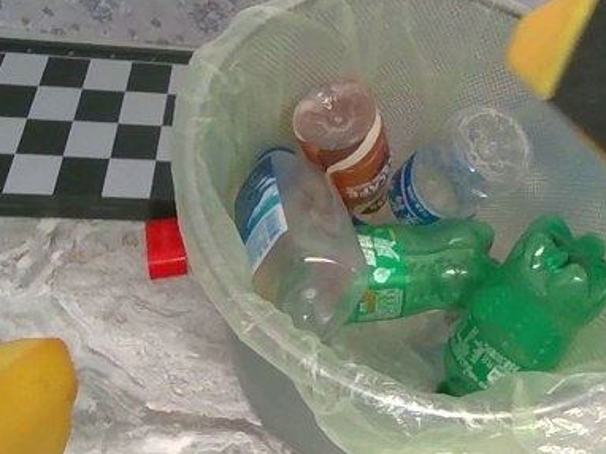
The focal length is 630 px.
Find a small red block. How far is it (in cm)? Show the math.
Position in the image: (164, 248)
Edge pixels: (160, 216), (169, 277)
Size in the image = √((169 - 160)² + (277 - 216)²) = 62 px
Real size ≈ 5.5 cm
Depth = focal length × real size / size in the image = 630 × 5.5 / 62 = 55.9 cm
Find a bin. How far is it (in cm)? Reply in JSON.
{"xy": [335, 383], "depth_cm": 23.8}
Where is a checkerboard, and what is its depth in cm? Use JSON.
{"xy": [16, 124], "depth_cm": 56.0}
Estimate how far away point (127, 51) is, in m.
0.635
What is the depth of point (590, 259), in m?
0.339
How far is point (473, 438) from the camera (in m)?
0.240
